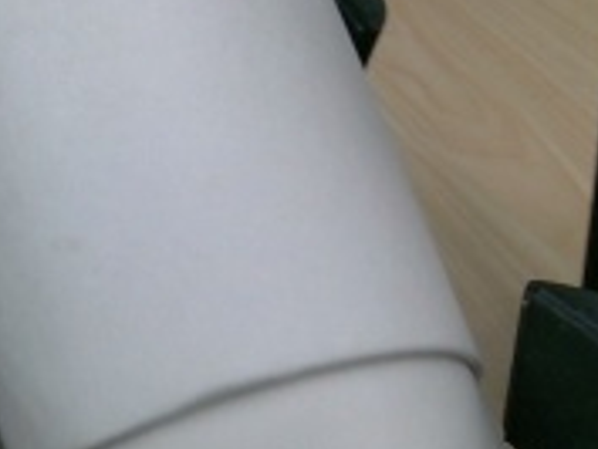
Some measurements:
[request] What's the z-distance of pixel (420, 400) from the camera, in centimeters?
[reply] 6.5 centimeters
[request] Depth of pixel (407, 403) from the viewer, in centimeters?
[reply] 6.4 centimeters
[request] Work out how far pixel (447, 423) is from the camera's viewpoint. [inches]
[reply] 2.6 inches
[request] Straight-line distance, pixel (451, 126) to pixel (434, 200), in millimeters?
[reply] 52 millimeters
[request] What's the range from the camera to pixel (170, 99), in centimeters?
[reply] 6.9 centimeters
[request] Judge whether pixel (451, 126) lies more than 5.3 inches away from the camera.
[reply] yep
